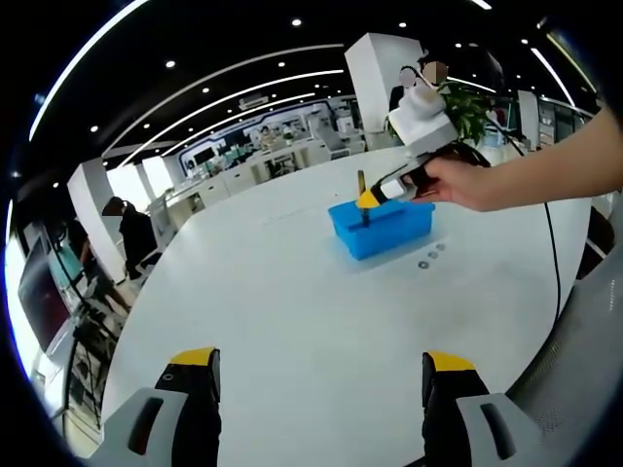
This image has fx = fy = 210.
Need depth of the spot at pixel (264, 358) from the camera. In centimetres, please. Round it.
22 centimetres.
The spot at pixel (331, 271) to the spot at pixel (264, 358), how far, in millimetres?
Approximately 169 millimetres.
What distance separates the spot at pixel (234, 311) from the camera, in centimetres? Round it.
I'd estimate 30 centimetres.
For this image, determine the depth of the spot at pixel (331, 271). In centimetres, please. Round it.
Depth: 33 centimetres.
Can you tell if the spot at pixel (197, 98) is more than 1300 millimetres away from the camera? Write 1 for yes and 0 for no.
1
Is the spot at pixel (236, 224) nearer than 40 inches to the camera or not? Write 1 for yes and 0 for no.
1
